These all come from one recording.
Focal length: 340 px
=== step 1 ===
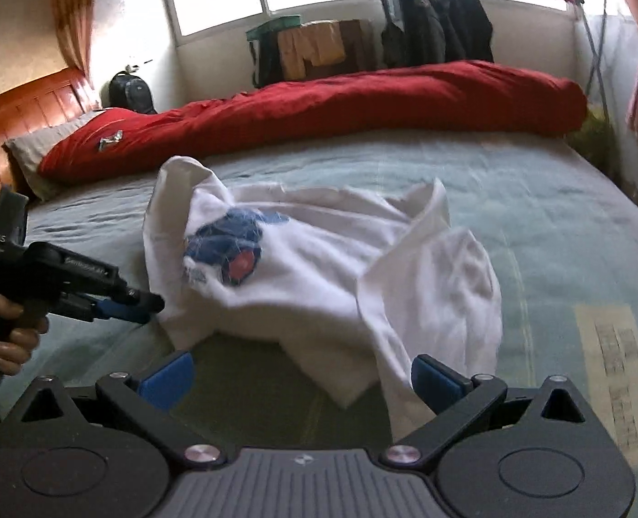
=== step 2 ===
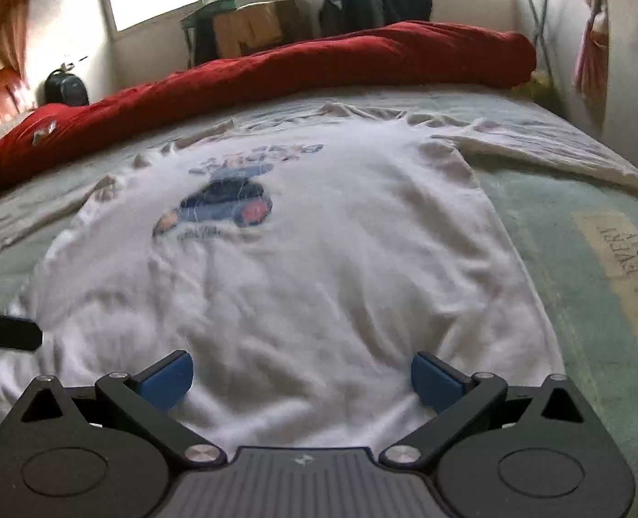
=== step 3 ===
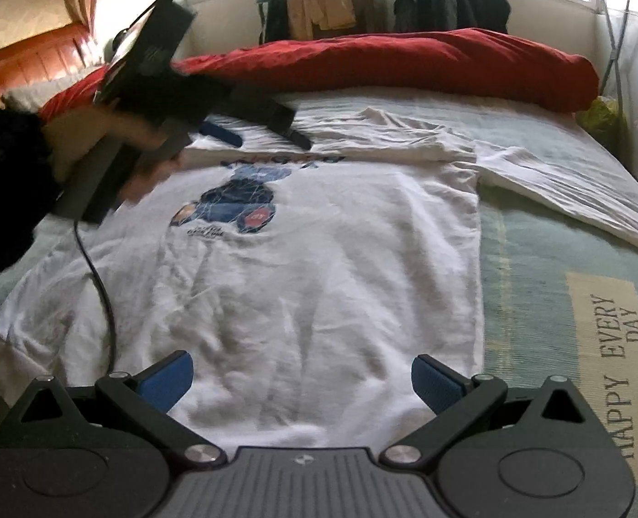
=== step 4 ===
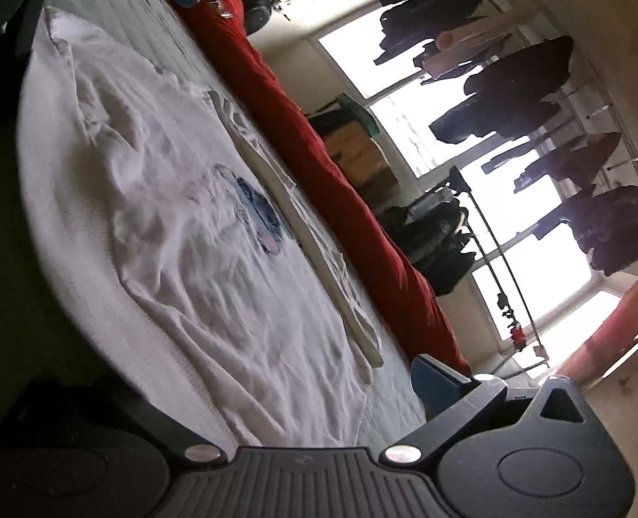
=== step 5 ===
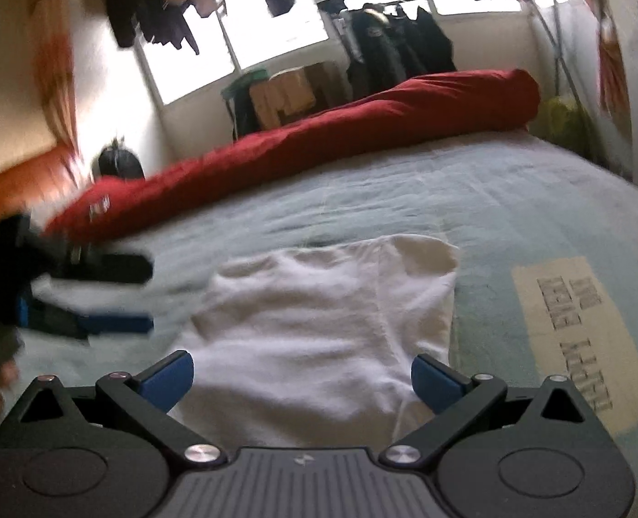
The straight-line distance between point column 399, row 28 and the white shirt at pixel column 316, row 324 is 1715 millimetres.
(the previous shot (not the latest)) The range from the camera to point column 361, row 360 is 355 millimetres.
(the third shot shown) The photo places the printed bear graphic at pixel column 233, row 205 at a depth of 297 millimetres.
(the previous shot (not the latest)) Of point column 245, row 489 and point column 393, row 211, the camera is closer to point column 245, row 489.
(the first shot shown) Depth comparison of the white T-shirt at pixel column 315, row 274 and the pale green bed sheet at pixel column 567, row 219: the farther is the pale green bed sheet.
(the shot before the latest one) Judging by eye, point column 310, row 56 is 2445 millimetres from the camera.
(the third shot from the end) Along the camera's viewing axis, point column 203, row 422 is 149 millimetres out.
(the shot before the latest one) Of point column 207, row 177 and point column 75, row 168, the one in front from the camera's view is point column 75, row 168.
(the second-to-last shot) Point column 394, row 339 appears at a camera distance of 798 millimetres.
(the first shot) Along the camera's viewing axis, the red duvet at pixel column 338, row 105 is 723 millimetres out.
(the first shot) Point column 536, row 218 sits 369 millimetres from the camera.
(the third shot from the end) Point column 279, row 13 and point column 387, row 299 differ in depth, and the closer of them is point column 387, row 299.
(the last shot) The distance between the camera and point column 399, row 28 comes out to 1382 millimetres.
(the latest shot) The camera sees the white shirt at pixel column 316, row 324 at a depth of 240 millimetres.
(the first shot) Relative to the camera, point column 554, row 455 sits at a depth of 45 millimetres.
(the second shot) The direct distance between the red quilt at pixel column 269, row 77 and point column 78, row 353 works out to 673 millimetres.
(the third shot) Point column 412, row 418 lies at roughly 142 millimetres from the camera.
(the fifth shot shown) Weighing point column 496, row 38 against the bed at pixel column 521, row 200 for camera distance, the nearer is the bed at pixel column 521, row 200.
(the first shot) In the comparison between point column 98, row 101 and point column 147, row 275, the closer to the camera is point column 147, row 275.
